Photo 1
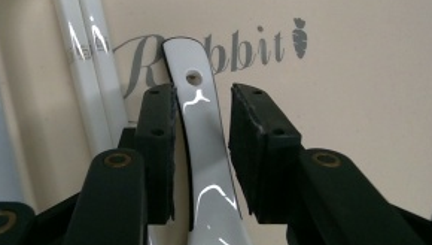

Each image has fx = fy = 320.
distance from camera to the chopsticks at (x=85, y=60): 4.2 inches
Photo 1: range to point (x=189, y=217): 3.9 inches
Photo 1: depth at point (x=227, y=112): 4.8 inches
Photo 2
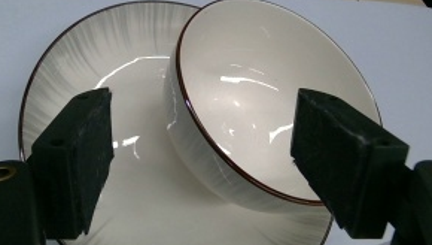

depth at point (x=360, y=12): 14.1 inches
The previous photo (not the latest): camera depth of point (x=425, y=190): 6.9 inches
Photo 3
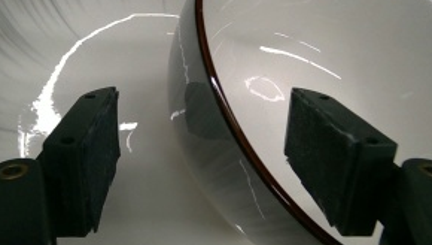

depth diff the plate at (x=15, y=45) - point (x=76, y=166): 1.9 inches
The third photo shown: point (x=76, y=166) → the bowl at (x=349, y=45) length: 4.8 inches
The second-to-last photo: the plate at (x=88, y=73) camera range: 7.4 inches
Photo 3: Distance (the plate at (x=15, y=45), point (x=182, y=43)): 2.8 inches
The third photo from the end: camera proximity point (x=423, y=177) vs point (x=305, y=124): point (x=305, y=124)
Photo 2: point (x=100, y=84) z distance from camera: 7.6 inches
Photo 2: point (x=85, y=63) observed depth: 7.3 inches
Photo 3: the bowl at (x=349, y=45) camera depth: 5.5 inches
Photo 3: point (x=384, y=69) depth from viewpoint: 5.4 inches
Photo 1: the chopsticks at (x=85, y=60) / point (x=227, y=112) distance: 2.1 inches
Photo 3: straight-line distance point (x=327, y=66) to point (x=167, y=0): 3.1 inches
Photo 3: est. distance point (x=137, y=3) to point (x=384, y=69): 4.3 inches
